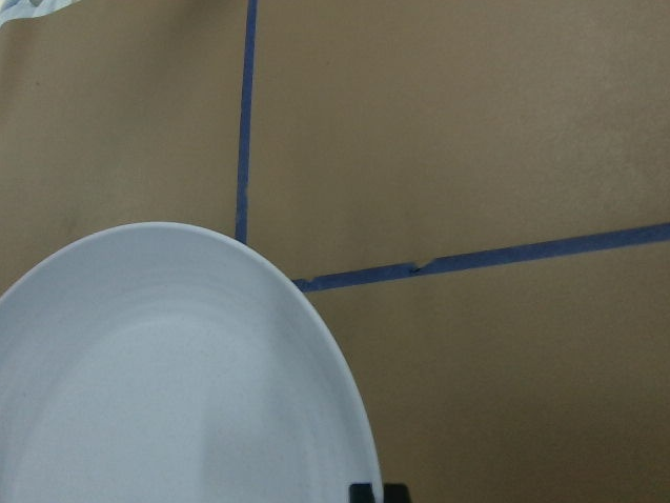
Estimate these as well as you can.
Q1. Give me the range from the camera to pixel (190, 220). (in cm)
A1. about 39.9 cm

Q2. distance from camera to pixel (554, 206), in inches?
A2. about 11.3 in

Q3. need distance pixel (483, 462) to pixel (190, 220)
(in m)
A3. about 0.278 m

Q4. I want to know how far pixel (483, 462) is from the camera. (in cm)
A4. about 25.7 cm

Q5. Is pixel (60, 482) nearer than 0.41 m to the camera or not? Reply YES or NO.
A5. YES

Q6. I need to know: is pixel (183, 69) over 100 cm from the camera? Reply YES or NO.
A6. NO

